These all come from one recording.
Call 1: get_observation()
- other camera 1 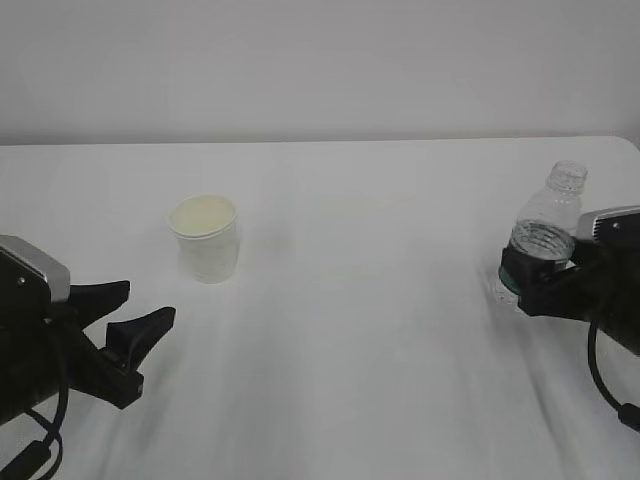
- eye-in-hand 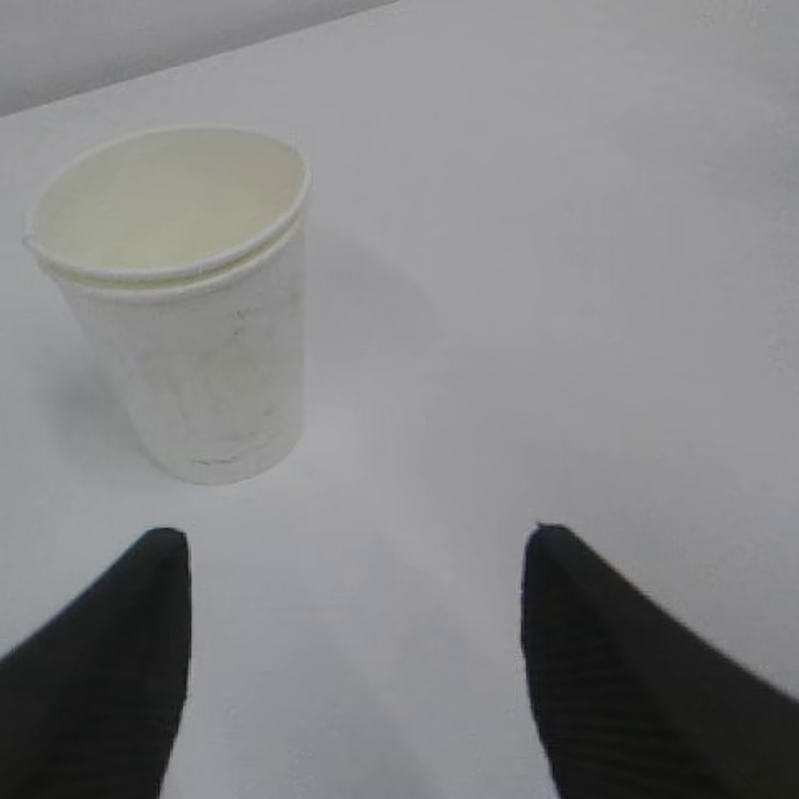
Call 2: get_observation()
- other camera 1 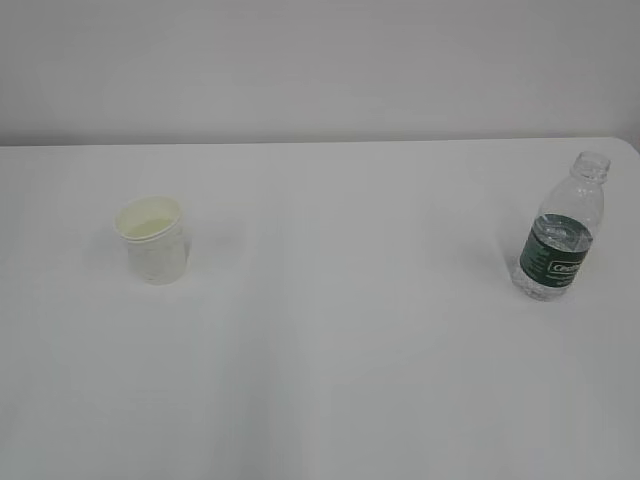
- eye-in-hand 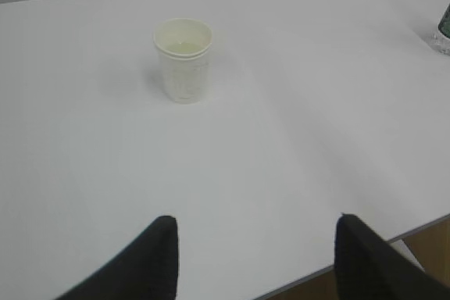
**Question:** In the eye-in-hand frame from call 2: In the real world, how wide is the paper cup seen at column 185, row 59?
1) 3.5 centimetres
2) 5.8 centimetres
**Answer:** 2

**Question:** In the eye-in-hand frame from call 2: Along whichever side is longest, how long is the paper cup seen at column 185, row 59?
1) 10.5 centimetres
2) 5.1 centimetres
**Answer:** 1

